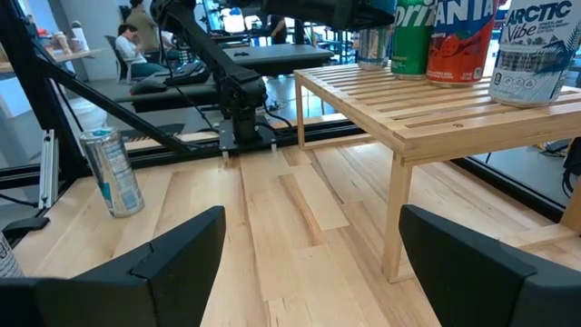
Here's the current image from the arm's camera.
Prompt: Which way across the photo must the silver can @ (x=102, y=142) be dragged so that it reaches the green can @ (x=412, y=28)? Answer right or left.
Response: Right.

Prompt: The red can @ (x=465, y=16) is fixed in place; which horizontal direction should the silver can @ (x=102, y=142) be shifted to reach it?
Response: Right.

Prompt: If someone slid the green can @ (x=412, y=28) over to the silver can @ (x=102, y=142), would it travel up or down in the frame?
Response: Down.

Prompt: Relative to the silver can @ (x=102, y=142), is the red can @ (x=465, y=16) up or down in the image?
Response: Up.

